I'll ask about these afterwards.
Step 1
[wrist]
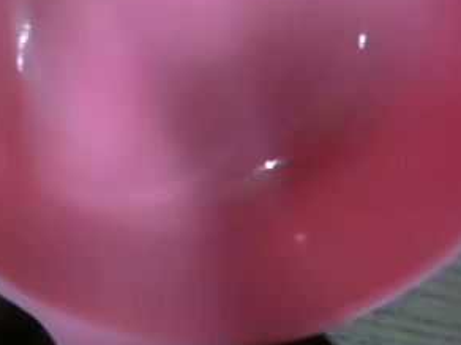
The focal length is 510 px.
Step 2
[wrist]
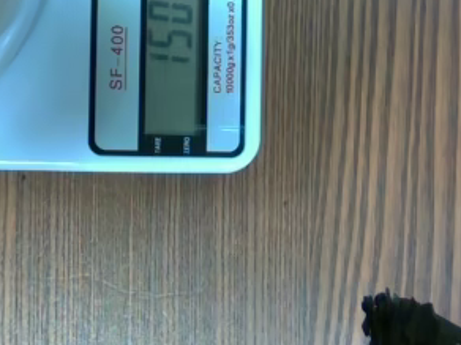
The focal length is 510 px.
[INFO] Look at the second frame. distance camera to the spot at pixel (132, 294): 19.9 cm.
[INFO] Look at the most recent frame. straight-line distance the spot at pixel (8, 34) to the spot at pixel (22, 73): 1.4 cm.
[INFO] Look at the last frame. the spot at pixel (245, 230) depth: 20.6 cm.
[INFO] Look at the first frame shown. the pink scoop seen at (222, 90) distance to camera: 8.9 cm.
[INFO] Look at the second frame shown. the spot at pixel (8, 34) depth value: 15.4 cm.
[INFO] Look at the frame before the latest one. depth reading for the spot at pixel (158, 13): 8.2 cm.
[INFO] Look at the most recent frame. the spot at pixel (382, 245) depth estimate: 21.8 cm.
